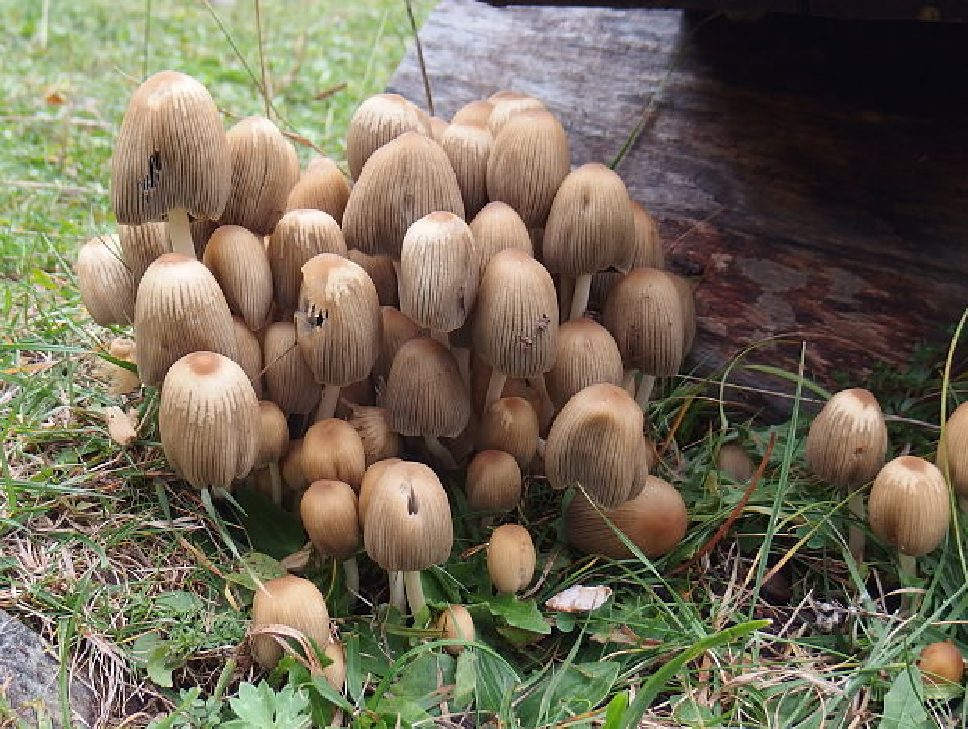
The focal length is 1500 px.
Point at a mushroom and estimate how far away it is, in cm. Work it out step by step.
Pixel: (170, 158)
Edge pixels: (172, 71), (175, 252)
Span in pixels = √((175 − 172)² + (252 − 71)²) = 181 px
Real span ≈ 4.6 cm
Depth = focal length × real span / span in pixels = 1500 × 4.6 / 181 = 38.1 cm
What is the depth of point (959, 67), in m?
0.49
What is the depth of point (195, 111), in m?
0.38
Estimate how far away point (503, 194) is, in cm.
41.8
